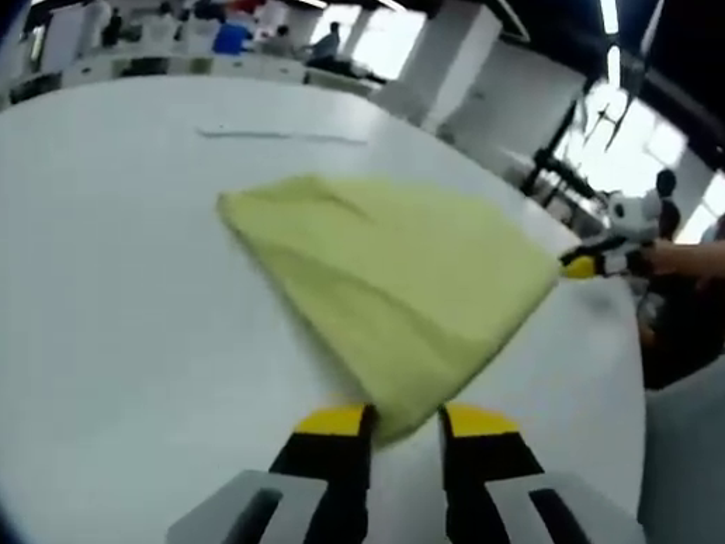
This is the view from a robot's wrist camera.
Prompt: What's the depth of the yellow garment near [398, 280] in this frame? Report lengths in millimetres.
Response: roughly 201 mm

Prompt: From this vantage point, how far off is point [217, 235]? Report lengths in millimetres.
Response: roughly 186 mm

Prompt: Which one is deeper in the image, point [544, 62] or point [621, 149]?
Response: point [544, 62]

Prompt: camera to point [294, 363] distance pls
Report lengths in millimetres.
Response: roughly 137 mm

